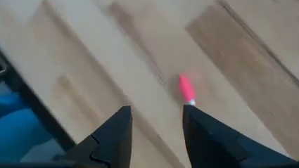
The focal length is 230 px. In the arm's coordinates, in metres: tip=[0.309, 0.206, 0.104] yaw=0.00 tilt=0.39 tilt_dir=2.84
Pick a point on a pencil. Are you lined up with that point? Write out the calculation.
Pencil: at (187, 90)
Spot straight below the gripper: (195, 70)
Offset right in the picture ≈ -0.006 m
Offset up in the picture ≈ -0.019 m
Picture right, in the arm's axes = (cos(yaw), sin(yaw)) = (cos(0.00), sin(0.00)) = (1.000, 0.000)
Picture up, in the arm's axes = (-sin(yaw), cos(yaw)) = (0.000, 1.000)
Move = offset right × picture right + offset up × picture up = -0.006 × (1.000, 0.000) + (-0.019) × (0.000, 1.000) = (-0.006, -0.019) m
Target = tip + move = (0.309, 0.206) + (-0.006, -0.019) = (0.303, 0.187) m
Distance to move = √((-0.006)² + (-0.019)²) = 0.01992 m
Lined up (within 0.02 m)? 0.01992 < 0.02, so yes
